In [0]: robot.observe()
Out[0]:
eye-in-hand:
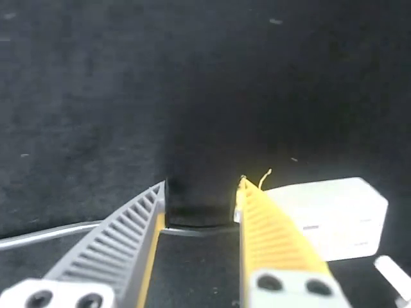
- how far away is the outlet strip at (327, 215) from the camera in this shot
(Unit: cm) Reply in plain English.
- Along the camera's viewing axis, the outlet strip at (327, 215) is 10.5 cm out.
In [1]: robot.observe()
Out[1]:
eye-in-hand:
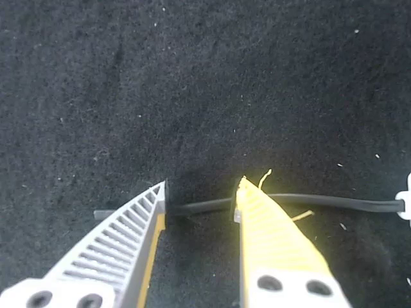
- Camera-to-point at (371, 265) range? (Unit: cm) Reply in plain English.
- Along the camera's viewing axis, the point at (371, 265) is 12.6 cm out.
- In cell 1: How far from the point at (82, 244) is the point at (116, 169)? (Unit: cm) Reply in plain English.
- The vector from the point at (116, 169) to the point at (82, 244) has a length of 4.7 cm.
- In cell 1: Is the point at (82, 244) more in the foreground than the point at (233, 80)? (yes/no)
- Yes.
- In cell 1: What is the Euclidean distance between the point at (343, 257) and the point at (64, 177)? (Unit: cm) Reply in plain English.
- The direct distance between the point at (343, 257) and the point at (64, 177) works out to 12.5 cm.
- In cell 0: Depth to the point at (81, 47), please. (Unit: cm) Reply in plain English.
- Judging by eye, the point at (81, 47) is 10.0 cm from the camera.
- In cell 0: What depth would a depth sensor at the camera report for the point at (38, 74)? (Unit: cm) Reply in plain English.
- Measured from the camera, the point at (38, 74) is 10.3 cm away.
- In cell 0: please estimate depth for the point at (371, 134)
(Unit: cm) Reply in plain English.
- The distance between the lens and the point at (371, 134) is 11.7 cm.
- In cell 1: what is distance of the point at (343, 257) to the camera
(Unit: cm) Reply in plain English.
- From the lens, the point at (343, 257) is about 12.6 cm away.
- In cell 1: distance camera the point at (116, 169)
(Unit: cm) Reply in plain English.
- The z-distance from the camera to the point at (116, 169) is 12.7 cm.
